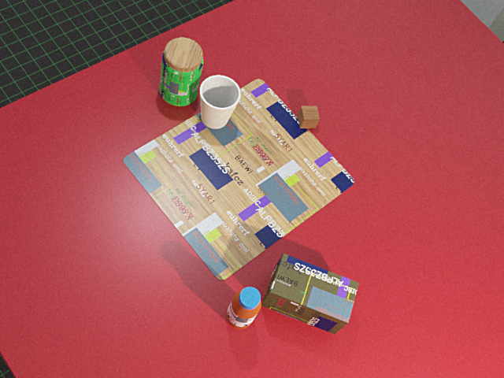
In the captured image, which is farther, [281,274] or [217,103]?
[217,103]

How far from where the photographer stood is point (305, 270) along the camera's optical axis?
98.8cm

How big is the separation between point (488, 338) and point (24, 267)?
2.470 feet

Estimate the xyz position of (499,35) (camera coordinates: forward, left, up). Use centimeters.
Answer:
(230.3, -88.0, 54.7)

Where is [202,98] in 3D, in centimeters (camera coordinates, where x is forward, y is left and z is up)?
(108.6, 8.2, 15.2)

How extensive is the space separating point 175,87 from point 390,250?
0.463 m

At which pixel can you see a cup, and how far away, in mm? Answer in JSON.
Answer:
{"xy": [219, 97], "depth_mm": 1153}

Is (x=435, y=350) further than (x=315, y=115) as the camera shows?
No

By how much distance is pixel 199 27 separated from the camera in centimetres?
125.5

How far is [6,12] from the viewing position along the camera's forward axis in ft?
6.844

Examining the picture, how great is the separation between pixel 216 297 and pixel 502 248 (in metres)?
0.522

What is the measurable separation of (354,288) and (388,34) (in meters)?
0.597

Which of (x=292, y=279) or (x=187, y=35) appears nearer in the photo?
(x=292, y=279)

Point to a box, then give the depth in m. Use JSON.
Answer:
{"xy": [310, 294], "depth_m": 0.972}

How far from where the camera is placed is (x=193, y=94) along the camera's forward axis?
3.758 ft

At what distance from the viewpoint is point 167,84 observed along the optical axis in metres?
1.114

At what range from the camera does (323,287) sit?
0.980 metres

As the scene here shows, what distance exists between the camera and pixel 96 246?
1021 millimetres

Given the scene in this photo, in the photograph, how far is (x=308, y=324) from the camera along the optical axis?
3.358 feet
